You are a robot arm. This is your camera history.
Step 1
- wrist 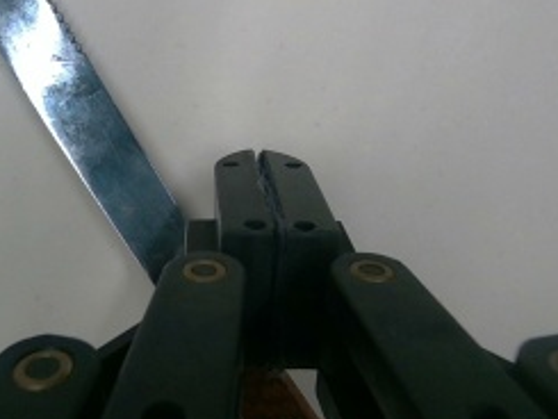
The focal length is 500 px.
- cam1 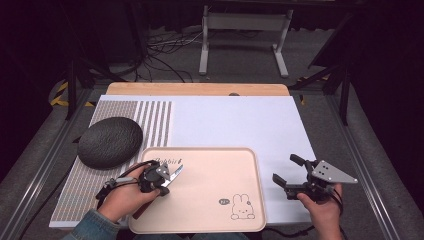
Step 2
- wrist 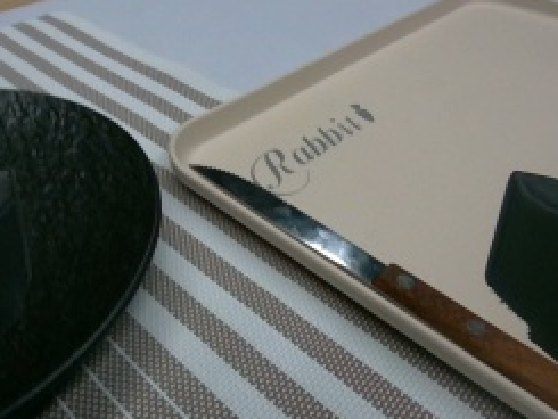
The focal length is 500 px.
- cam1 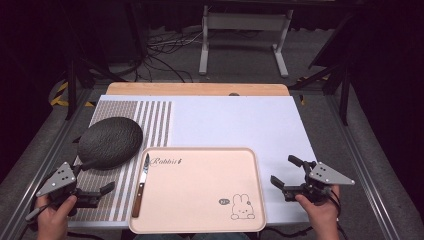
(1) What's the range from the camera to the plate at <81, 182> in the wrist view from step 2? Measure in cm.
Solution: 21.4
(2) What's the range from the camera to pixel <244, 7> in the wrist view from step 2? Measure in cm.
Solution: 43.5
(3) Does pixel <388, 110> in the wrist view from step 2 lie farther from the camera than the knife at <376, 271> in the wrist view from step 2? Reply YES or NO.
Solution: YES.
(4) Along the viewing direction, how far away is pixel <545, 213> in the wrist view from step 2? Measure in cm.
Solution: 8.3
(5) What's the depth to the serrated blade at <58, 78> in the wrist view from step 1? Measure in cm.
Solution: 10.5
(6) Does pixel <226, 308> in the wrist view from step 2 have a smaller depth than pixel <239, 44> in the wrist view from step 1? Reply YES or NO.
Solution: NO.
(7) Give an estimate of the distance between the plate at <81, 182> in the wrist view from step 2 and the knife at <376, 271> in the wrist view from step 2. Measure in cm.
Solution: 13.2
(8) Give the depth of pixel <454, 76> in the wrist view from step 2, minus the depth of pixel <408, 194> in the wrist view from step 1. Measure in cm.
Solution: 23.4
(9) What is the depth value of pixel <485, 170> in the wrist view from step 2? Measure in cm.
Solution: 27.0
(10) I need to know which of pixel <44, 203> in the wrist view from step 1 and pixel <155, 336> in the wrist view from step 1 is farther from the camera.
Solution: pixel <44, 203> in the wrist view from step 1
